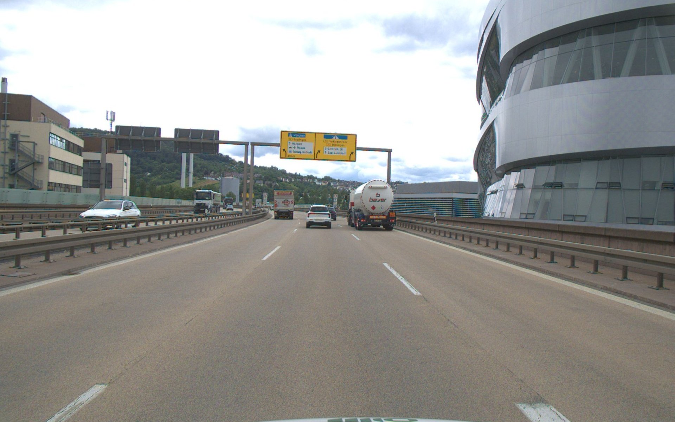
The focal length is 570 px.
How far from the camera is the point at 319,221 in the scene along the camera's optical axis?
40858 millimetres

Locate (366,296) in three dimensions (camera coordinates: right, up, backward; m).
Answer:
(0.43, -1.51, -10.11)

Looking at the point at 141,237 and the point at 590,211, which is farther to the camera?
the point at 590,211

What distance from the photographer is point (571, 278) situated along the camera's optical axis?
12.9 metres

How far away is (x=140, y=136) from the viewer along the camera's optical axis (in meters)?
59.1

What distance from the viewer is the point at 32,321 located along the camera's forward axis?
7533 millimetres

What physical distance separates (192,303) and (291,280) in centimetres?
342

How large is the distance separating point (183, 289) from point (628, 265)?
927 centimetres

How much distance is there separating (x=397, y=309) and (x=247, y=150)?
52195 mm

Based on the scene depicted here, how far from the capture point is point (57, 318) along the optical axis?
7791mm

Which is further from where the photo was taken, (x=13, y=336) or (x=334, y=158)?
(x=334, y=158)

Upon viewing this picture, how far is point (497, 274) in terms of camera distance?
13.6m

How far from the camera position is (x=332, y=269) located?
14394 mm

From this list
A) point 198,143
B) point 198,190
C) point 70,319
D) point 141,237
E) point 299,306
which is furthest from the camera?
point 198,190

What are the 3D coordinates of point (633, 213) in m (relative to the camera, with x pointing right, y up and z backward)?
(31.03, -0.59, -60.60)

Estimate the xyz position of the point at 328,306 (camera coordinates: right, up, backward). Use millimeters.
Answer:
(-232, -1501, -9084)

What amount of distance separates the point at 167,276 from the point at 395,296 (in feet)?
17.6

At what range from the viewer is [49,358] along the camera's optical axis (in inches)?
228

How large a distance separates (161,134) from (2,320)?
179ft

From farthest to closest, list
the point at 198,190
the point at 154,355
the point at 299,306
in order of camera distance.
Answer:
1. the point at 198,190
2. the point at 299,306
3. the point at 154,355

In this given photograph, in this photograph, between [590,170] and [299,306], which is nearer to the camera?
[299,306]

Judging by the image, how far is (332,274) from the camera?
1350cm

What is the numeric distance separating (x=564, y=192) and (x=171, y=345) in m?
65.5
